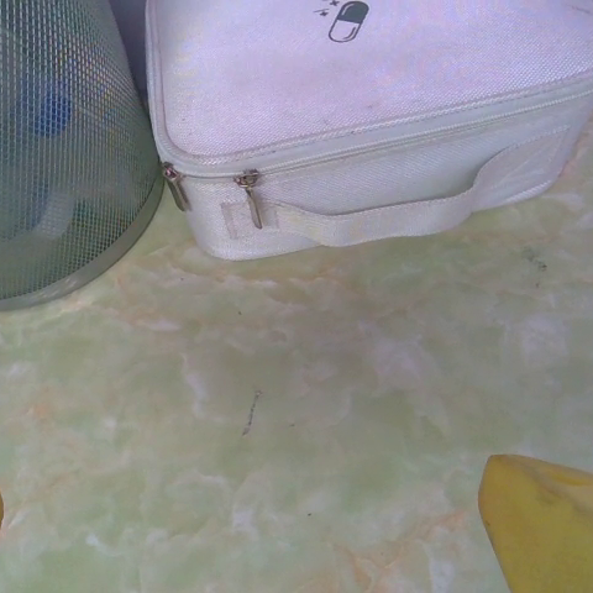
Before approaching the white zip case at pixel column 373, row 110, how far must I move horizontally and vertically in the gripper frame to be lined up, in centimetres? In the gripper frame, pointing the fingers straight at the white zip case at pixel column 373, row 110 calls for a shift of 7.2 cm to the right and 5.6 cm up.
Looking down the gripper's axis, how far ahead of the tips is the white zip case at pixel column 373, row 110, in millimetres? The white zip case at pixel column 373, row 110 is 193 mm ahead.
